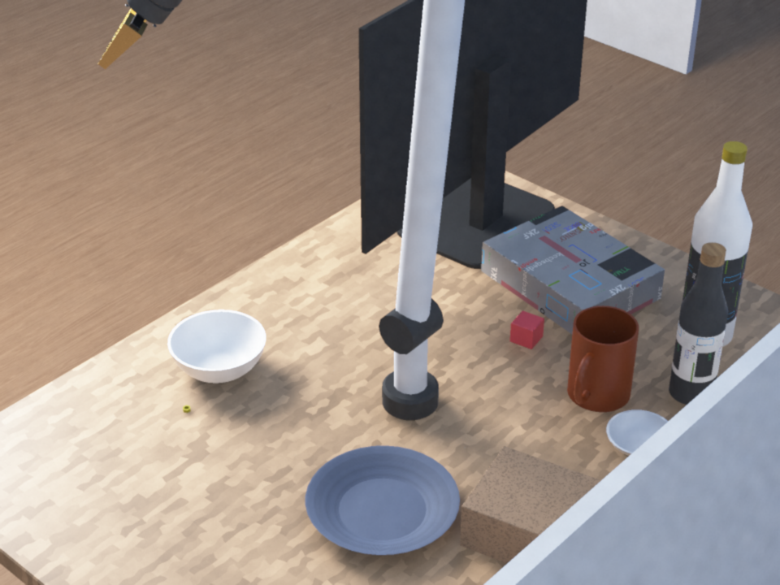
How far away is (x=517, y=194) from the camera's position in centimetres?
234.9

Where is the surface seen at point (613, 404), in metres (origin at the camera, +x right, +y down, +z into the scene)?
(0.293, 0.146, 1.938)

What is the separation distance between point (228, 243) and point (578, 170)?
99.9 cm

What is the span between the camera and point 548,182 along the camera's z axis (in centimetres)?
403.4

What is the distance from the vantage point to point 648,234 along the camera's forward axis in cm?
383.2

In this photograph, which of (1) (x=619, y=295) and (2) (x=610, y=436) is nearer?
(2) (x=610, y=436)

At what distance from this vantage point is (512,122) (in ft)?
7.446

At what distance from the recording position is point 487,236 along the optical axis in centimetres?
225.5

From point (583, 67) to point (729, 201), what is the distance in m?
2.704

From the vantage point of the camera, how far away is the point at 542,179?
4044mm

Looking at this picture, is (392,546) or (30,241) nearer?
(392,546)

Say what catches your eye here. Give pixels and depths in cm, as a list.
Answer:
- bowl (217, 345): 204.2 cm
- plate (382, 500): 180.6 cm

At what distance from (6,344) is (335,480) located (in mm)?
1843

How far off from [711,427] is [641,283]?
0.641 m

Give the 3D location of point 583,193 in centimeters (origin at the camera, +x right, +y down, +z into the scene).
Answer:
(52.2, -26.6, 398.8)

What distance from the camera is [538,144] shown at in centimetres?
419.7

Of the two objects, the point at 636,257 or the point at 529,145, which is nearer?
the point at 636,257

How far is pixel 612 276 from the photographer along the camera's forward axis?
82.52 inches
